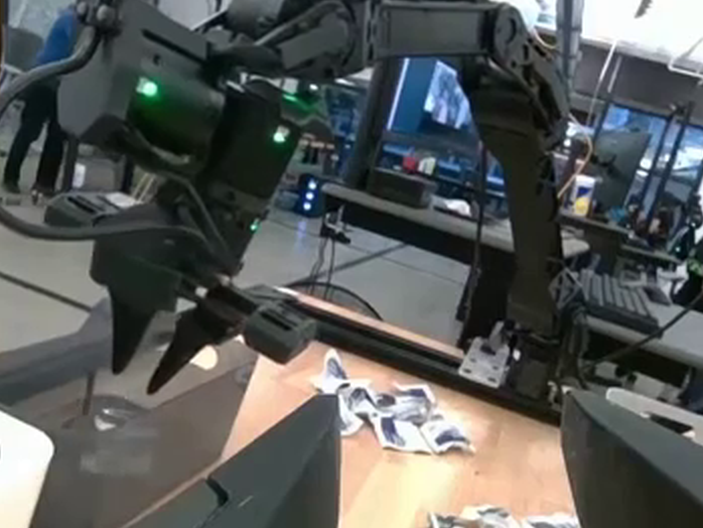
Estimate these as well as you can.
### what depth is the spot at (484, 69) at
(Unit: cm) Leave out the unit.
52.6

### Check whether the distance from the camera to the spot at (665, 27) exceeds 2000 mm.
yes

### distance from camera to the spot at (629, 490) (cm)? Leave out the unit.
7.9

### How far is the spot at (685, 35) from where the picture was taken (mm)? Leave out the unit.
4783

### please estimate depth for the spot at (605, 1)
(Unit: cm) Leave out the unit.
485.2

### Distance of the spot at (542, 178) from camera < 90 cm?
yes

